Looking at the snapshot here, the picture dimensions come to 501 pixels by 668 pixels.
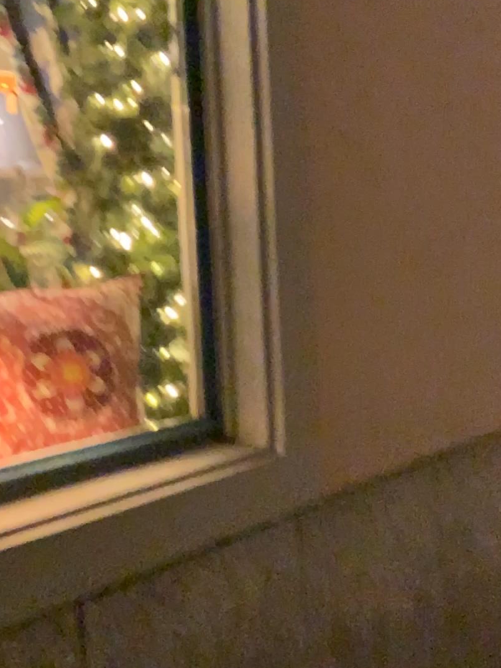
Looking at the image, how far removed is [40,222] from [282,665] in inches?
45.7

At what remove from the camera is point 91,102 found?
223 centimetres

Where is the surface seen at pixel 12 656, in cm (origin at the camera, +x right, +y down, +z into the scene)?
(-38, 52, 164)

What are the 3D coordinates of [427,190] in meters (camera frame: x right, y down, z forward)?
(0.48, -0.39, 2.67)

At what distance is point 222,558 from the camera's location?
2029 millimetres

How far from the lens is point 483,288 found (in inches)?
115

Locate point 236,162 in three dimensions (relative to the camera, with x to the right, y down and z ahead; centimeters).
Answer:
(-3, -37, 216)

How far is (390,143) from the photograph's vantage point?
252 cm

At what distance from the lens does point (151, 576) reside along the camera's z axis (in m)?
1.88

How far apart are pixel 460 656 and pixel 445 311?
0.97 meters

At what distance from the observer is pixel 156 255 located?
2.28m

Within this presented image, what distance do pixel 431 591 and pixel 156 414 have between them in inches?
37.4

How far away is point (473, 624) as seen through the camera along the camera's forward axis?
283cm

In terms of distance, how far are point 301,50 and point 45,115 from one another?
0.61 m

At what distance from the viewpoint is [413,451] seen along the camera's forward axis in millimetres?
2626

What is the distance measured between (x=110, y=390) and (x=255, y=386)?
31 cm

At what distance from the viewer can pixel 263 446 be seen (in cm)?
218
